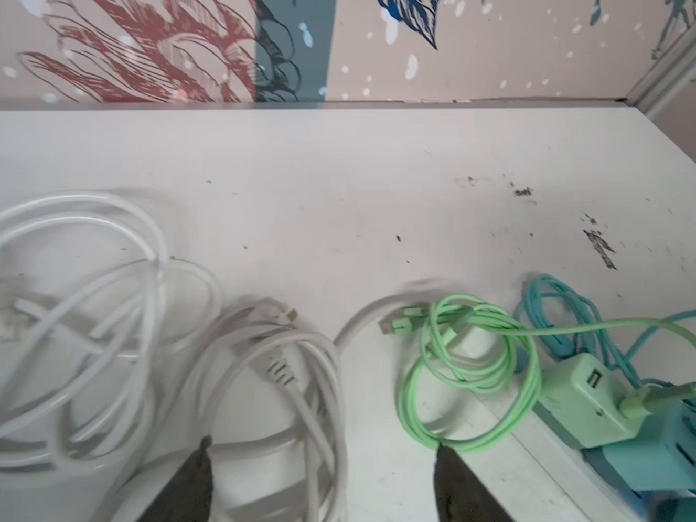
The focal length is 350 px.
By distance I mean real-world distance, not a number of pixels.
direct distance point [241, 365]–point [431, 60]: 0.425 metres
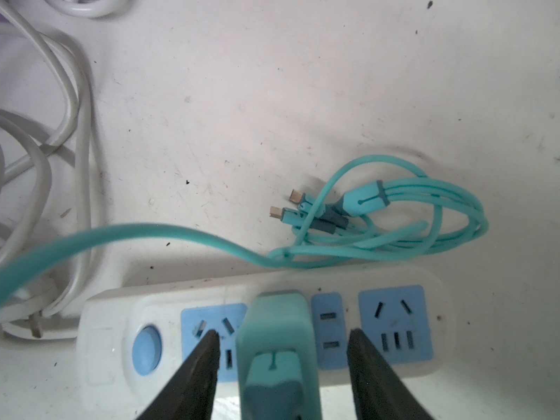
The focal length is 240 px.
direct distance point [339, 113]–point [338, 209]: 0.065 metres
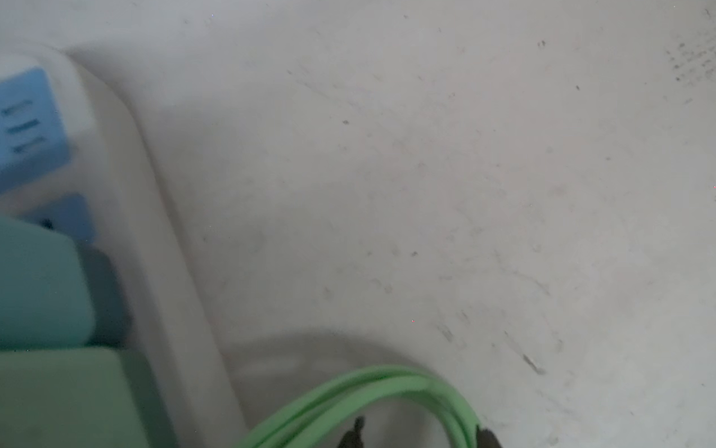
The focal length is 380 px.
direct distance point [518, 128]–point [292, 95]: 0.089 metres
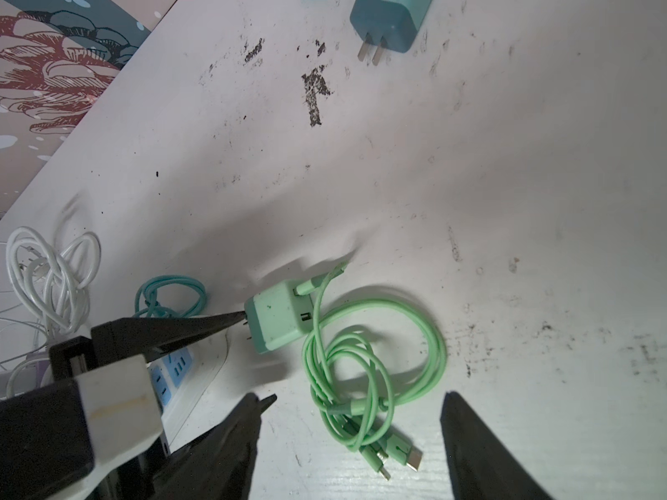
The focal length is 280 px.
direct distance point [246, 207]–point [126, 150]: 0.244 metres
